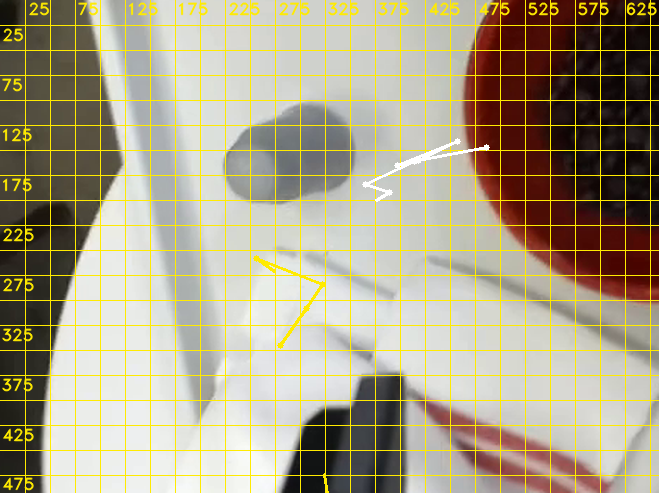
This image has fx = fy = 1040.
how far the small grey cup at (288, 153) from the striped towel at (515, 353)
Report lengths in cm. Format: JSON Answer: {"answer_cm": 15.1}
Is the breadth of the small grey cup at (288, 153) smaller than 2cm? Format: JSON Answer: {"answer": false}
